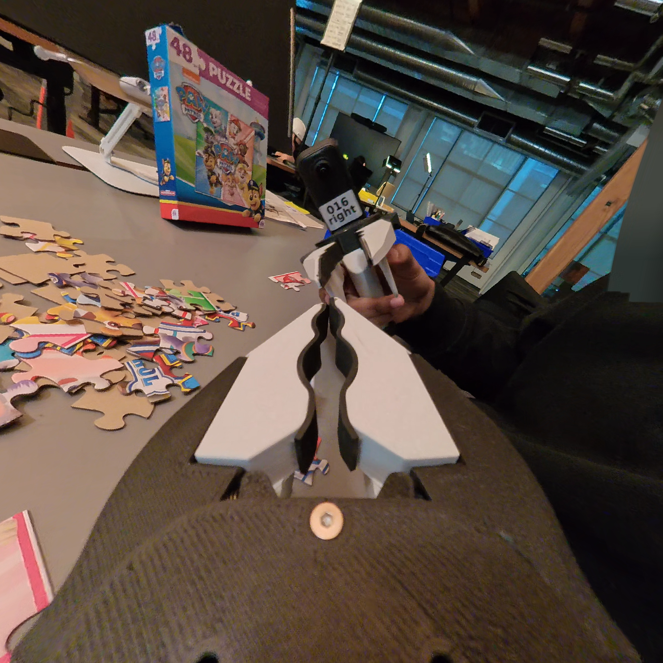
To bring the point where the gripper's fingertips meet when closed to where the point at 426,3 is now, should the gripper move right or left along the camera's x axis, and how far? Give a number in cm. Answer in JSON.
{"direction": "right", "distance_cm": 124.5}

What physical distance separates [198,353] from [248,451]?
179mm

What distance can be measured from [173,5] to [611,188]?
3104 millimetres

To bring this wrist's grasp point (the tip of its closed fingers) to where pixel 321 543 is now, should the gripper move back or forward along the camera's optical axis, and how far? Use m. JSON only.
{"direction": "back", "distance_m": 0.105}

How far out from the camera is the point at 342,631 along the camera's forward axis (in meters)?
0.039

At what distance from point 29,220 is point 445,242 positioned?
185.5cm

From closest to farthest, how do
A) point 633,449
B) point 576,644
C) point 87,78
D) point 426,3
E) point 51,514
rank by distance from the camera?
point 576,644, point 51,514, point 633,449, point 87,78, point 426,3

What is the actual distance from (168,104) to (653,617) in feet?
1.985

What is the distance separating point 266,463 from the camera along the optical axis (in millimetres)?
65

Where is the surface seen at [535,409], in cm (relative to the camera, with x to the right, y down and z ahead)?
(20.3, 7.8, 27.8)

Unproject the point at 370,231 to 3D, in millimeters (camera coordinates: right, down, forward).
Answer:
(30, -77, 214)

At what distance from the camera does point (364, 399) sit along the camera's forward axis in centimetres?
8.0

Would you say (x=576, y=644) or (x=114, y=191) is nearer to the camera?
(x=576, y=644)

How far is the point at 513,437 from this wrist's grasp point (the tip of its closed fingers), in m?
0.212

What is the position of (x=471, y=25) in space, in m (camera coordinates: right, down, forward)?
(1.811, -3.959, 3.597)

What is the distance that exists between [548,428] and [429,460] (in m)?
0.265

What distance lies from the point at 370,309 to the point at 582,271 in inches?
252.73

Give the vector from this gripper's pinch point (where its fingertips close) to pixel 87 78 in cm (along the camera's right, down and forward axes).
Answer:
(-29.0, -28.6, 17.8)

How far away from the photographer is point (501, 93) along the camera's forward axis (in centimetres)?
411.5

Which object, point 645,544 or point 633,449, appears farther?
point 633,449

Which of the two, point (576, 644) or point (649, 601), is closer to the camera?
point (576, 644)

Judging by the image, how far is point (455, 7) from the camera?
3487 mm

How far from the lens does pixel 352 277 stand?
278 mm

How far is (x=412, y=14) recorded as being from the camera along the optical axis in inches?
151.27

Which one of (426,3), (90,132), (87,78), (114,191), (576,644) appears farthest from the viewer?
(426,3)

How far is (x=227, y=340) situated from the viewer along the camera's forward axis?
0.831 feet

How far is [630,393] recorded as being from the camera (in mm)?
212
